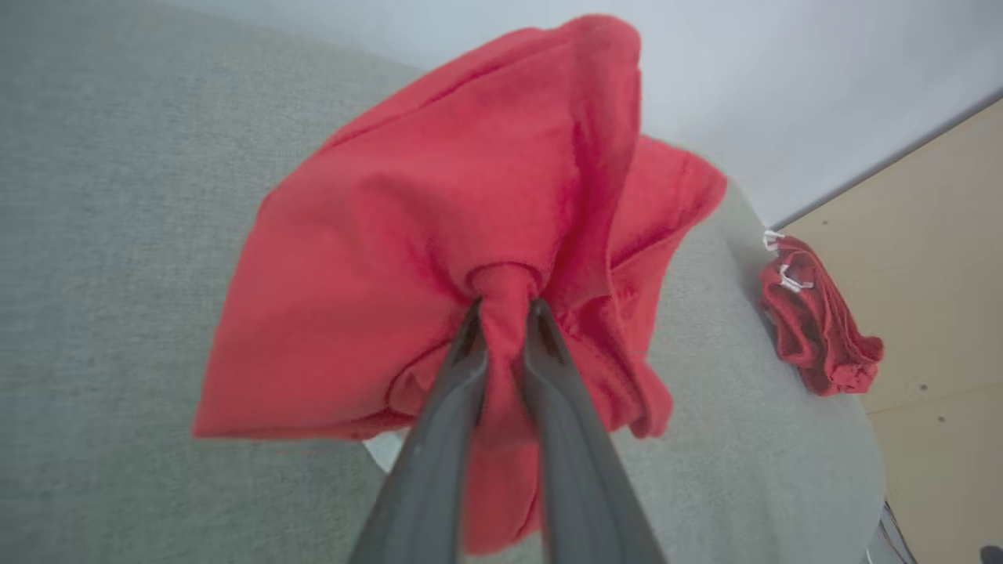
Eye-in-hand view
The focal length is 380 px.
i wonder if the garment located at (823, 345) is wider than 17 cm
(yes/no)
No
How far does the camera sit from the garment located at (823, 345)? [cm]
32.7 cm
